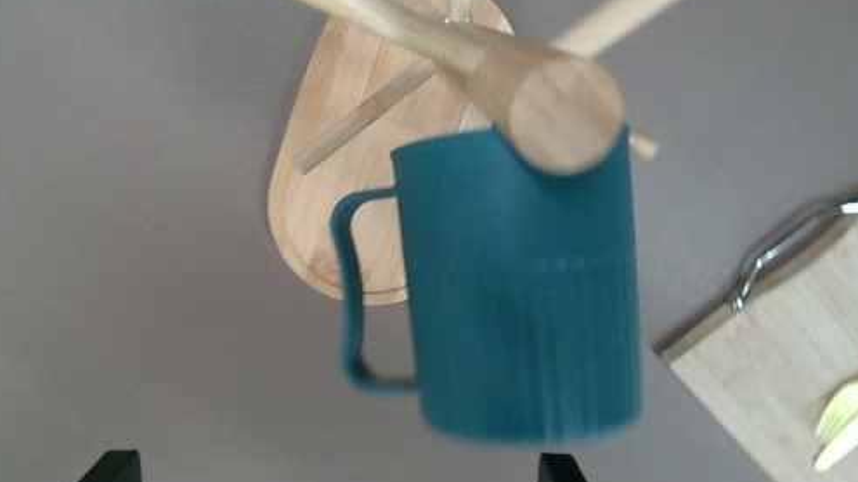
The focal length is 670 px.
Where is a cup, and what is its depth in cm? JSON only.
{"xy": [520, 266], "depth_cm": 19.1}
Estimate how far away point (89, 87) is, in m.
0.417
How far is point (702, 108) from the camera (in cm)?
43.7
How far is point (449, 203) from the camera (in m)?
0.200
